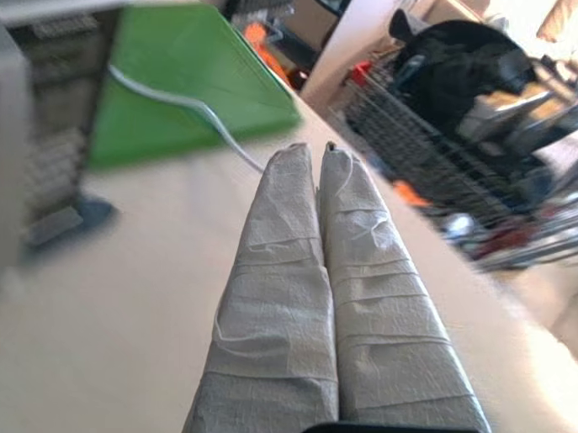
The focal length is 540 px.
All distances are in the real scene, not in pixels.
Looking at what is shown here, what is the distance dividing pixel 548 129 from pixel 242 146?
0.747 m

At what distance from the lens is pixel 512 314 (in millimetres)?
793

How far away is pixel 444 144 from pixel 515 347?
59.4 cm

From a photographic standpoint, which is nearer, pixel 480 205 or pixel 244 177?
pixel 244 177

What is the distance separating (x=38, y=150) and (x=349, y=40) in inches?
56.06

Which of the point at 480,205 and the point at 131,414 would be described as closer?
the point at 131,414

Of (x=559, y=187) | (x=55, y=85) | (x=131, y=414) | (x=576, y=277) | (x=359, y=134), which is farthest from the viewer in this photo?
(x=576, y=277)

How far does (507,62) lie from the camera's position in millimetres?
1249

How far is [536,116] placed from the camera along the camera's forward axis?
1229 mm

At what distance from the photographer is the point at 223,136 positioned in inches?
28.86

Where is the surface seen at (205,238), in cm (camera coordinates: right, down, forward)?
(-9.9, 2.5, 63.6)

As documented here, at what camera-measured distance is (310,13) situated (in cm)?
183.4

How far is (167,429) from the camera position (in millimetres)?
483

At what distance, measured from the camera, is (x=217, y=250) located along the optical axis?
0.633 m

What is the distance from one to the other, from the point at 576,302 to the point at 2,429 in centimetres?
258.3

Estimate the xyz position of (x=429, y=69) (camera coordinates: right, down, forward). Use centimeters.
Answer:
(31.5, -33.3, 122.3)

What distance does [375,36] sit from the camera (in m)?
1.750
